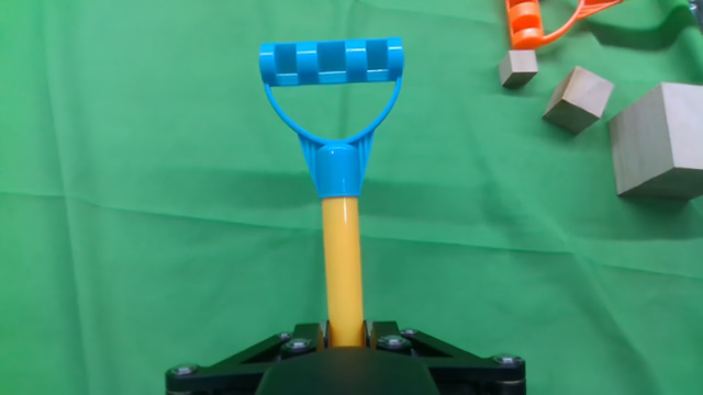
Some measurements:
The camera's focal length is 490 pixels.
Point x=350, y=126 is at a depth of 35 cm.
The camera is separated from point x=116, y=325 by 30 cm.
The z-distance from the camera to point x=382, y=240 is 33 cm.
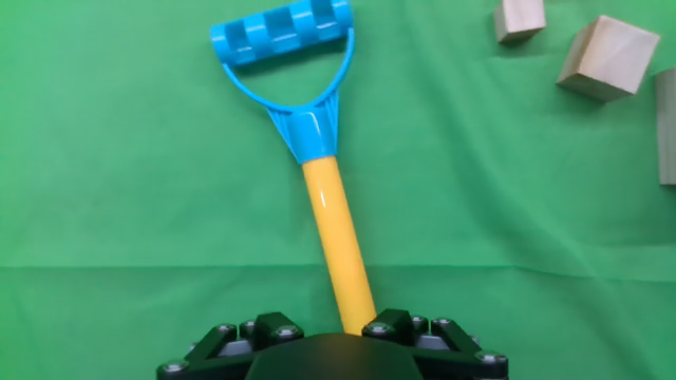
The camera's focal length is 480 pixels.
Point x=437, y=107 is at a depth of 27 cm.
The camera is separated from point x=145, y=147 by 28 cm.
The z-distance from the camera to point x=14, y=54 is 28 cm.
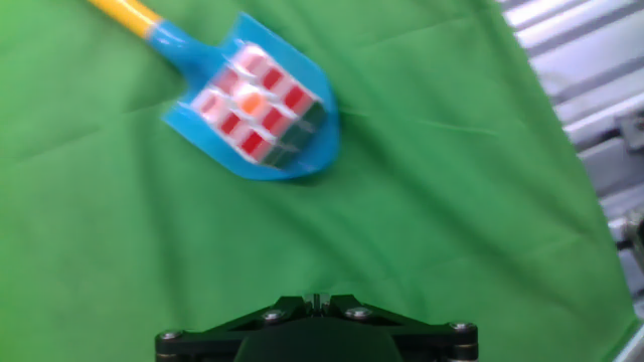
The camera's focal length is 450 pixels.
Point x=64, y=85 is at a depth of 33 cm.
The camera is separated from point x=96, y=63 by 33 cm.
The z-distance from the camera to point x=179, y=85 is 33 cm.
